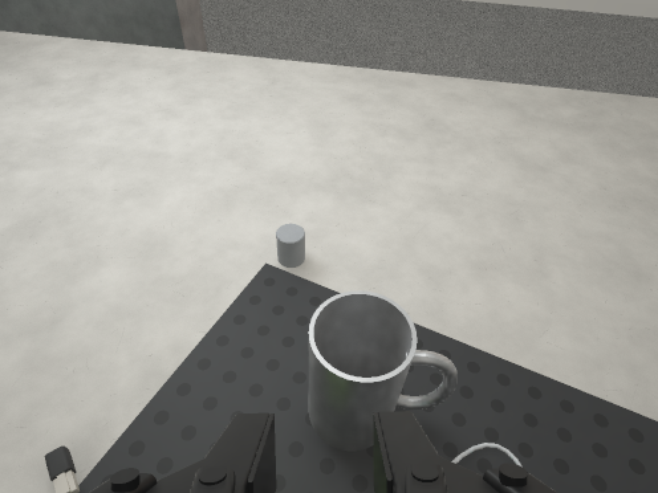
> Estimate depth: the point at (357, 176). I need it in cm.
around 57 cm
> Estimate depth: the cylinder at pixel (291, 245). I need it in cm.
around 43 cm
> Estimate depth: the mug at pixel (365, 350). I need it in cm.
around 33 cm
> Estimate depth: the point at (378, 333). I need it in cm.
around 31 cm
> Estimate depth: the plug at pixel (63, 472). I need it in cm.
around 29 cm
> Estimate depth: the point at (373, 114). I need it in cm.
around 70 cm
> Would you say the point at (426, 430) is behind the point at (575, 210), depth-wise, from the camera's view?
nope
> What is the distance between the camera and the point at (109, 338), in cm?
around 38 cm
